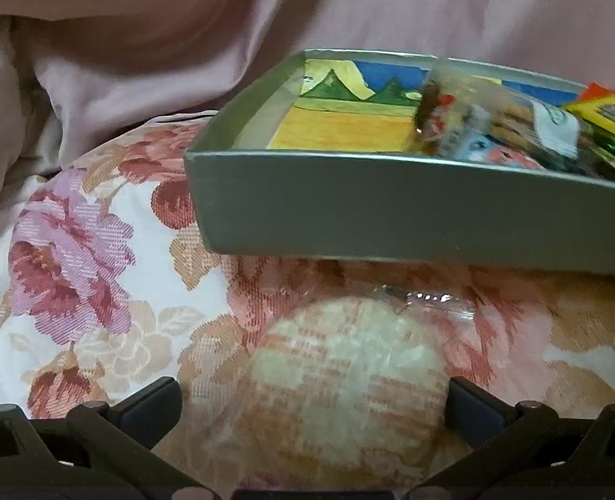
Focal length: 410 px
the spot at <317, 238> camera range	0.12 m
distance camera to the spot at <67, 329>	0.17 m
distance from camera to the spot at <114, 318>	0.18 m
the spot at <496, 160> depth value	0.15 m
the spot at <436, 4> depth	0.38 m
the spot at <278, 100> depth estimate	0.24 m
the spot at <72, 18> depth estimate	0.24 m
